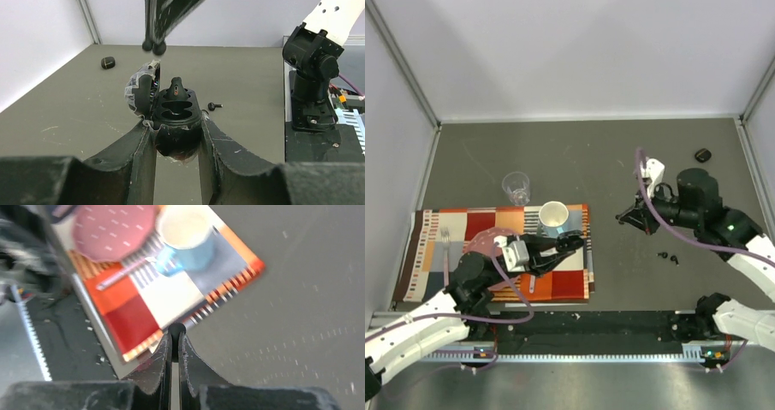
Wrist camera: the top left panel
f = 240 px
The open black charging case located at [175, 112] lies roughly 2.7 cm from the fingertips.
